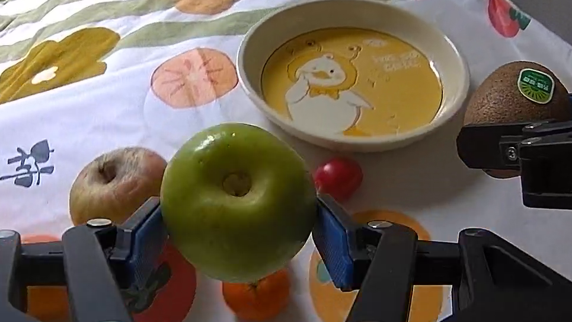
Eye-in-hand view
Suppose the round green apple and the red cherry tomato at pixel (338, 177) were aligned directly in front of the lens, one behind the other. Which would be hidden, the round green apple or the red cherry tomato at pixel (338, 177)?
The red cherry tomato.
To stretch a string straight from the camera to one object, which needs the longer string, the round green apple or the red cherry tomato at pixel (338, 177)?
The red cherry tomato.
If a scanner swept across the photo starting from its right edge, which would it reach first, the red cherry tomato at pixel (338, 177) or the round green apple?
The red cherry tomato.
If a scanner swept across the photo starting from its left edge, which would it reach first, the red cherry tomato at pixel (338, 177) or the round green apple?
The round green apple.
